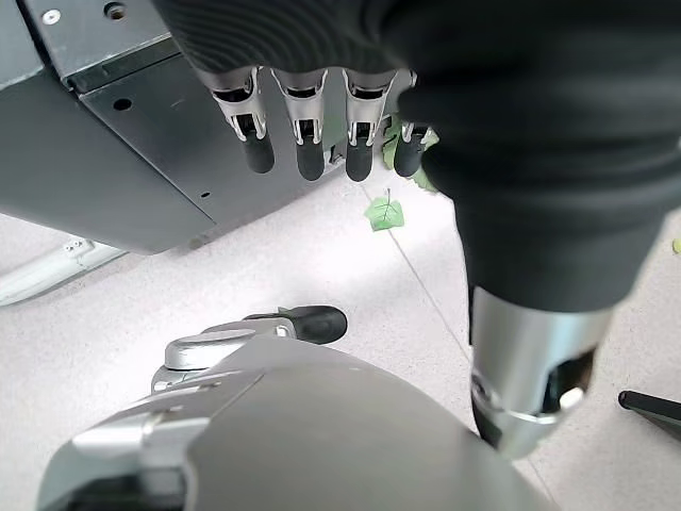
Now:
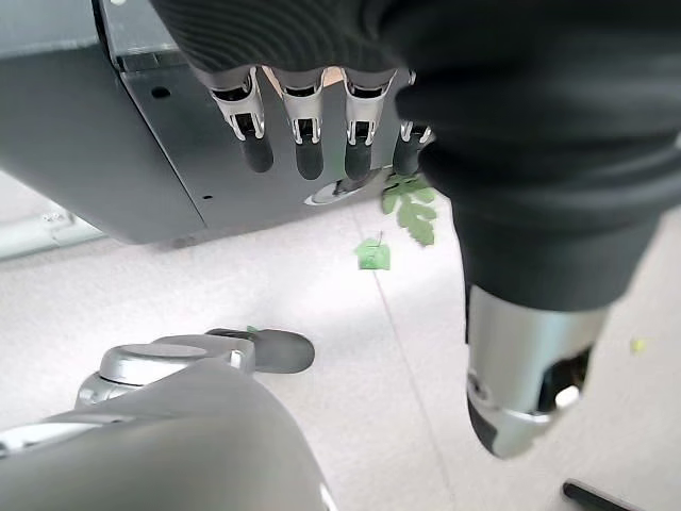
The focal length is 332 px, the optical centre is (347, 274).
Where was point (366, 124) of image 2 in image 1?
on the gripper
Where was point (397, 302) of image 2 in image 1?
[417, 255]
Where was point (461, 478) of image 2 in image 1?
hidden
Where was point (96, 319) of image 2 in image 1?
[140, 330]
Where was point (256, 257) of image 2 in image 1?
[271, 240]
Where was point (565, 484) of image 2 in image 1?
[622, 394]
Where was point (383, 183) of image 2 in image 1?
[381, 138]
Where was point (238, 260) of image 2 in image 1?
[255, 247]
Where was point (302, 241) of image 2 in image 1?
[311, 215]
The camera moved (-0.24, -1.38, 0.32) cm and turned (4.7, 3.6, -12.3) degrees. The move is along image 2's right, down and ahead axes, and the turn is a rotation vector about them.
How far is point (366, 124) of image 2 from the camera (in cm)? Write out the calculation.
Match in image 1: it moves with the camera, so can't triangulate
Depth ≈ 15.9 cm
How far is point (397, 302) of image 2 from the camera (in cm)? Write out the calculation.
Match in image 1: (417, 255)
Lens distortion: small
Without the rotation = (417, 255) rotated by (-4.7, -3.6, 12.3) degrees = (395, 295)
Parallax in y = 295 − 302 = -7 px, too small to triangulate
Depth ≈ 61.4 cm
